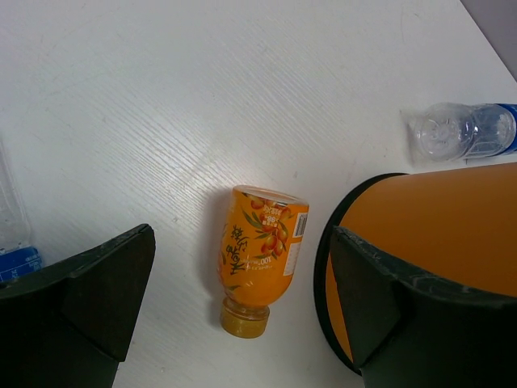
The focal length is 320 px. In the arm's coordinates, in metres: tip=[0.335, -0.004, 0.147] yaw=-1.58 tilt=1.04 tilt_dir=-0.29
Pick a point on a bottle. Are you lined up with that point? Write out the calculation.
Bottle: at (266, 220)
Going straight down, the gripper lands at: (181, 230)
Error right in the picture ≈ 0.045 m
Error up in the picture ≈ 0.007 m
Picture right, in the arm's axes = (cos(yaw), sin(yaw)) = (cos(-1.58), sin(-1.58)) = (-0.009, -1.000)
Picture up, in the arm's axes = (-sin(yaw), cos(yaw)) = (1.000, -0.009)
Move = error right × picture right + error up × picture up = 0.045 × (-0.009, -1.000) + 0.007 × (1.000, -0.009) = (0.007, -0.045) m
Goal = tip + move = (0.335, -0.004) + (0.007, -0.045) = (0.342, -0.049) m
Length of the move = √(0.007² + (-0.045)²) = 0.046 m
Lined up (within 0.02 m)? 0.046 ≥ 0.02, so no
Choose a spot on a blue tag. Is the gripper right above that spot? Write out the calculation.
Blue tag: at (22, 262)
Going straight down, the gripper lands at: (181, 230)
Error right in the picture ≈ -0.105 m
Error up in the picture ≈ -0.019 m
Picture right, in the arm's axes = (cos(yaw), sin(yaw)) = (cos(-1.58), sin(-1.58)) = (-0.009, -1.000)
Picture up, in the arm's axes = (-sin(yaw), cos(yaw)) = (1.000, -0.009)
Move = error right × picture right + error up × picture up = -0.105 × (-0.009, -1.000) + (-0.019) × (1.000, -0.009) = (-0.018, 0.105) m
Goal = tip + move = (0.335, -0.004) + (-0.018, 0.105) = (0.317, 0.101) m
Length of the move = √((-0.018)² + 0.105²) = 0.107 m
Lined up (within 0.02 m)? 0.107 ≥ 0.02, so no
